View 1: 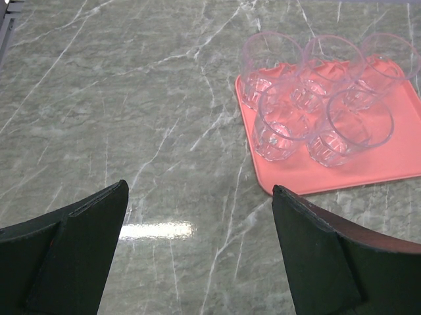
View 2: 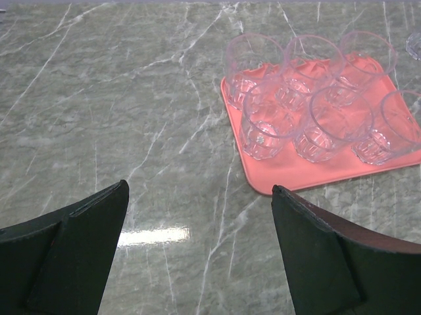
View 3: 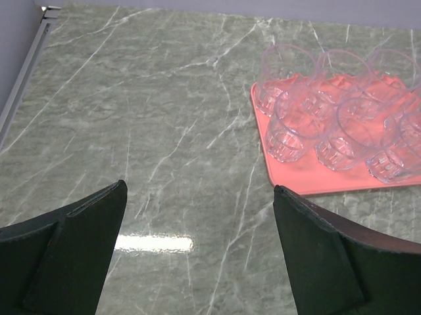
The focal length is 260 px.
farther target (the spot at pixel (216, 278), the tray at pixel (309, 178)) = tray at pixel (309, 178)
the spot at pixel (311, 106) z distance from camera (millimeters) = 452
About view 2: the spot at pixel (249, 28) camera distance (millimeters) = 502
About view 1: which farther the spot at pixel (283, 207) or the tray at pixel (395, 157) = tray at pixel (395, 157)
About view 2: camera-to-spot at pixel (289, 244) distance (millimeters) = 116
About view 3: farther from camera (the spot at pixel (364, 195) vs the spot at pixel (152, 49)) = spot at pixel (152, 49)
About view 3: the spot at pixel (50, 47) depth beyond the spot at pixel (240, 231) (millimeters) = 126
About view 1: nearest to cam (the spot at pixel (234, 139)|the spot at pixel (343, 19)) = spot at pixel (234, 139)
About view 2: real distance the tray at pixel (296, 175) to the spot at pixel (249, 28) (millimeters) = 311
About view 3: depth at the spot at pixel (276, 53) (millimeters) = 516
